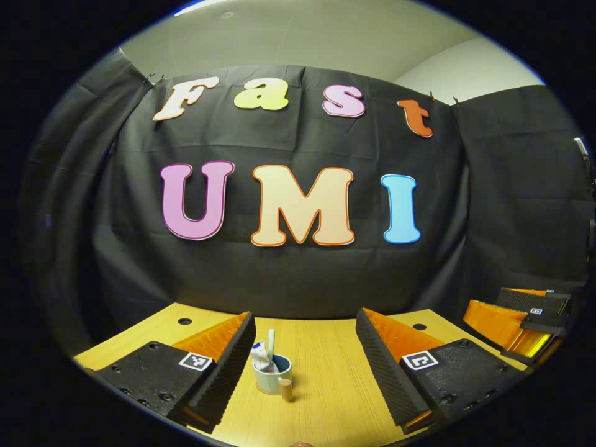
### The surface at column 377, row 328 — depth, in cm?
The depth is 10.4 cm.

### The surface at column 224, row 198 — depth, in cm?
The depth is 62.4 cm.

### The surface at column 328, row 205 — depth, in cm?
The depth is 64.8 cm.

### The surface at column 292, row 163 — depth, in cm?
The depth is 64.9 cm.

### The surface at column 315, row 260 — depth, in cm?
The depth is 64.9 cm.

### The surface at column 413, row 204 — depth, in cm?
The depth is 65.5 cm.

